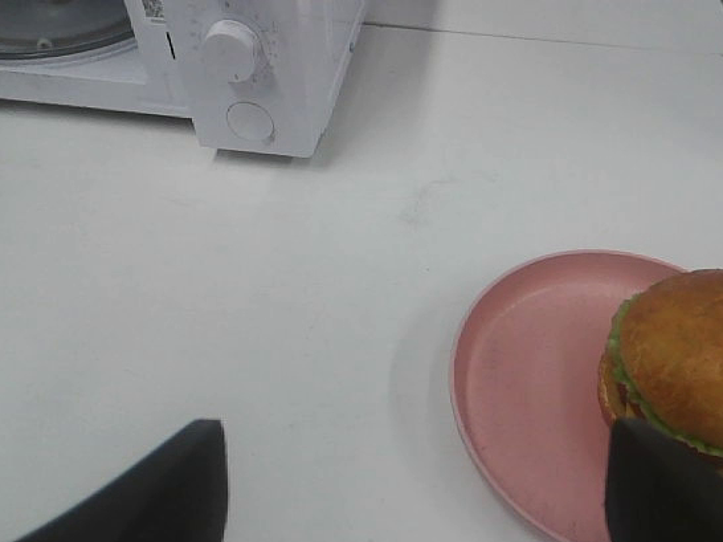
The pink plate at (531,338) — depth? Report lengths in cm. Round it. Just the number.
42
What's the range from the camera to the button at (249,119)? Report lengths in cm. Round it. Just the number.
50
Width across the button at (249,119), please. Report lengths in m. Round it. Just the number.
0.03
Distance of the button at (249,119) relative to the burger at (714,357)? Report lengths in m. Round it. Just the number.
0.36
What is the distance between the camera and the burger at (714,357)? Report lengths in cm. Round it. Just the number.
31
